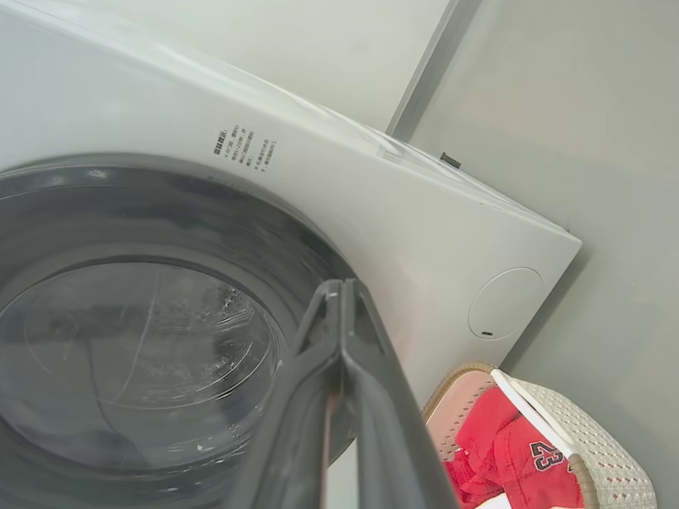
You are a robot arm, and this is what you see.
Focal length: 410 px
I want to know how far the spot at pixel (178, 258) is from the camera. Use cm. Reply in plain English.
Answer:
Relative to the camera, the spot at pixel (178, 258) sits at a depth of 38.5 cm.
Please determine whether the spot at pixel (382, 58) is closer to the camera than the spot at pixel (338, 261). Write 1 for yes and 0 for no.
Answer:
0
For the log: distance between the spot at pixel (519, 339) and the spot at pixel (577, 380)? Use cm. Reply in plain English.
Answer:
From the spot at pixel (519, 339) to the spot at pixel (577, 380) it is 10.9 cm.
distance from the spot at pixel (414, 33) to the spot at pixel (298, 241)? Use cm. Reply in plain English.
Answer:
The Euclidean distance from the spot at pixel (414, 33) to the spot at pixel (298, 241) measures 74.9 cm.
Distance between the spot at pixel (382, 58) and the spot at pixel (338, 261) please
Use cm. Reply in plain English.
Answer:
The 3D distance between the spot at pixel (382, 58) and the spot at pixel (338, 261) comes to 70.6 cm.
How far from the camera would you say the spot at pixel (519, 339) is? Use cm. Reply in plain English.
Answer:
The spot at pixel (519, 339) has a depth from the camera of 58.8 cm.
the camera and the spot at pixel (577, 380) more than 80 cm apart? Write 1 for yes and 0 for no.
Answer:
0
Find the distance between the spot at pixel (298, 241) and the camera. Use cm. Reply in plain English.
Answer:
Along the camera's viewing axis, the spot at pixel (298, 241) is 38.3 cm out.
